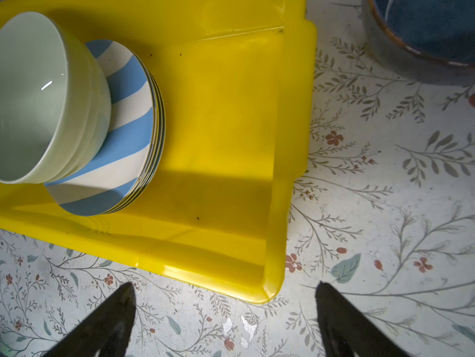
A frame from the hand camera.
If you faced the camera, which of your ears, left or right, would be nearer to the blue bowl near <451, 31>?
left
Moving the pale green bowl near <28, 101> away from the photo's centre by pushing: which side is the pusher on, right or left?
right
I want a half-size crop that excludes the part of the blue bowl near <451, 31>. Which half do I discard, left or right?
right
